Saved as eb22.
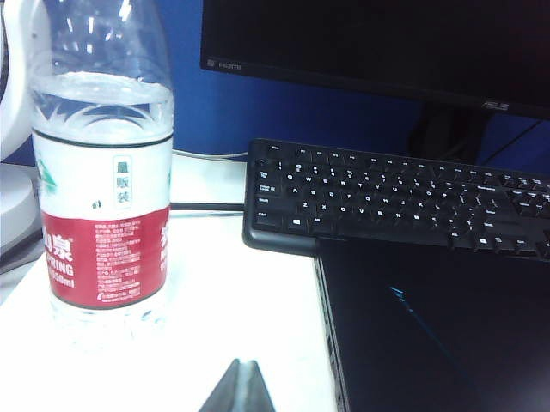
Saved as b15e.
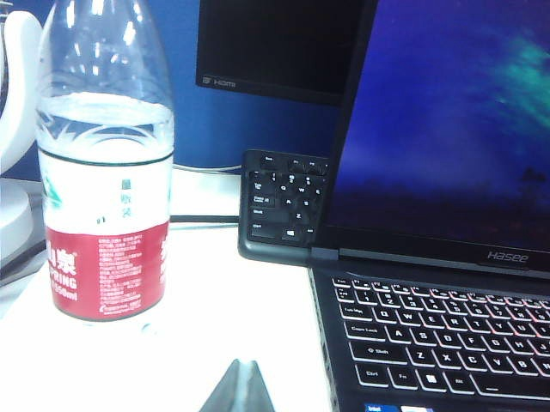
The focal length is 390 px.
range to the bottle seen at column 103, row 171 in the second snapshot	7 inches.
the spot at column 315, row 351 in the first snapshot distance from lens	10 inches.
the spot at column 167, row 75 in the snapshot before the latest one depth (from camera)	7 inches.
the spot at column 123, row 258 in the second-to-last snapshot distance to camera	8 inches.
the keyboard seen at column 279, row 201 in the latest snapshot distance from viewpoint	16 inches.
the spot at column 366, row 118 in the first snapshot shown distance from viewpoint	21 inches.
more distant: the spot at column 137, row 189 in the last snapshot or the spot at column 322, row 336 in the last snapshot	The spot at column 322, row 336 in the last snapshot.
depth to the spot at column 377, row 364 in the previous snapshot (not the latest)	9 inches.
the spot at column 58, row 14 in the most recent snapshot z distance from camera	7 inches.
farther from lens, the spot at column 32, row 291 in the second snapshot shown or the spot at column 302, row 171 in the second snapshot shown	The spot at column 302, row 171 in the second snapshot shown.
